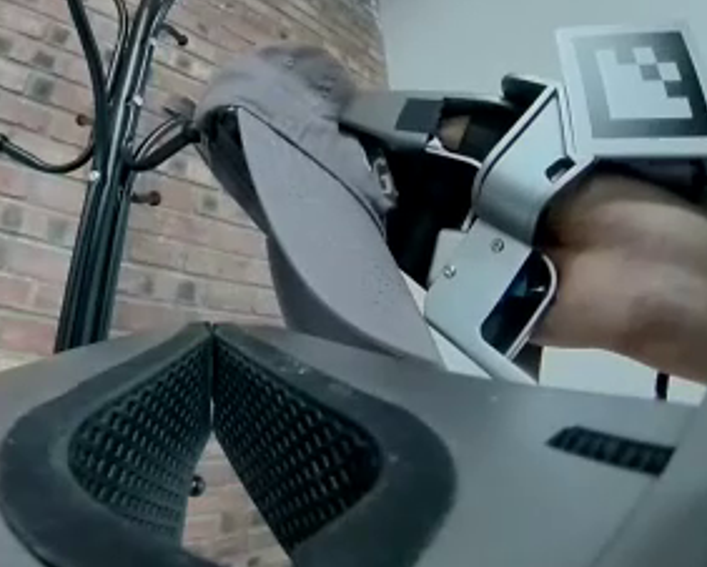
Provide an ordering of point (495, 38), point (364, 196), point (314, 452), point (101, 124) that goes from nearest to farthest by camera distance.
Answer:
point (314, 452) < point (364, 196) < point (101, 124) < point (495, 38)

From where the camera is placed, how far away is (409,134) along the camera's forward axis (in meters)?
0.19

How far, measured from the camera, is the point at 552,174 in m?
0.14

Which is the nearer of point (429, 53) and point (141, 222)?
point (141, 222)

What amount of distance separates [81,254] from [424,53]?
1349mm

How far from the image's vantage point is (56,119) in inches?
17.84

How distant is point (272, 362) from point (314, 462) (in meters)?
0.02

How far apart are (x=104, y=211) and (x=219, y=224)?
0.45 meters

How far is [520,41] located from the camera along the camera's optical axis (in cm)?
105.9

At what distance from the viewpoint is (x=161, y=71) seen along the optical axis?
0.61 meters

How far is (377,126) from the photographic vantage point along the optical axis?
0.20m

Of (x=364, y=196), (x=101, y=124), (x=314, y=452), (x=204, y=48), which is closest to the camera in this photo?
(x=314, y=452)

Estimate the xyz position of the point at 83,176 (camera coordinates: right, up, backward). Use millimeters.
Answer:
(-439, 153, -504)

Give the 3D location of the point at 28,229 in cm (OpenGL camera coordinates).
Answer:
(-48.6, 4.7, -44.2)

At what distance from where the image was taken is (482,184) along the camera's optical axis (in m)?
0.16

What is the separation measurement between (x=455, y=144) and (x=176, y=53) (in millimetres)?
731

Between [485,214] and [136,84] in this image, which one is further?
[136,84]

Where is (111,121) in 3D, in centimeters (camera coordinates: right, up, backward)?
(-23.1, 14.9, -29.3)

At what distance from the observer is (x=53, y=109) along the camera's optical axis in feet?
1.47

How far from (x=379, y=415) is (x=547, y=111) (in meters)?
0.14

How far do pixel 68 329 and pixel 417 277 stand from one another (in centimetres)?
28.2

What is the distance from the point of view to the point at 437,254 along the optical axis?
188 mm

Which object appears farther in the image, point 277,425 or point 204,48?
point 204,48
